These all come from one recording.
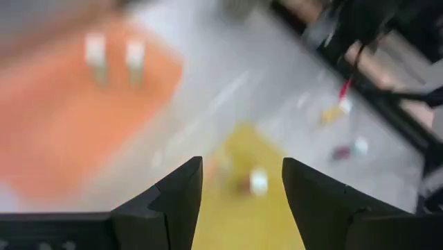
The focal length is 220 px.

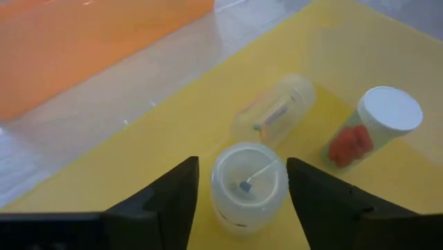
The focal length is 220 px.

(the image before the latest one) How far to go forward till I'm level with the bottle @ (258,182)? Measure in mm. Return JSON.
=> {"result_mm": 185}
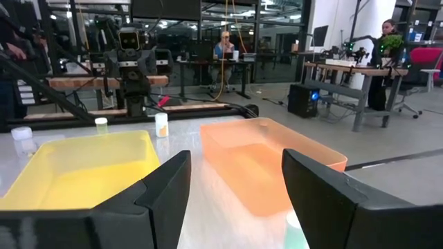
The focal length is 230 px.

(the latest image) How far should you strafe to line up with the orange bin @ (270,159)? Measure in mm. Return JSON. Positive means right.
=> {"right_mm": 99}
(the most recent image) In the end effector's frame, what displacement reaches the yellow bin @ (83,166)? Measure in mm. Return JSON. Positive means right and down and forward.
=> {"right_mm": -285, "down_mm": 182, "forward_mm": 288}
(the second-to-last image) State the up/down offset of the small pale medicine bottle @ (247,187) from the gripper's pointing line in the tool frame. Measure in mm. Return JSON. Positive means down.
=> {"down_mm": 8}
